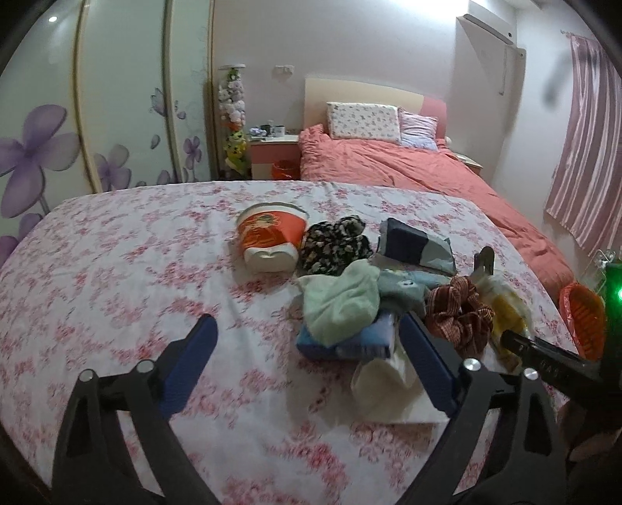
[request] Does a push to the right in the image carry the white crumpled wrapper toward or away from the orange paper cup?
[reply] Away from
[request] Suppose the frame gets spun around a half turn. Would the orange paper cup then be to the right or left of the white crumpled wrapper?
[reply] Right
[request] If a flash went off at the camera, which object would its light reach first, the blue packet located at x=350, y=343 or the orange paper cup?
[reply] The blue packet
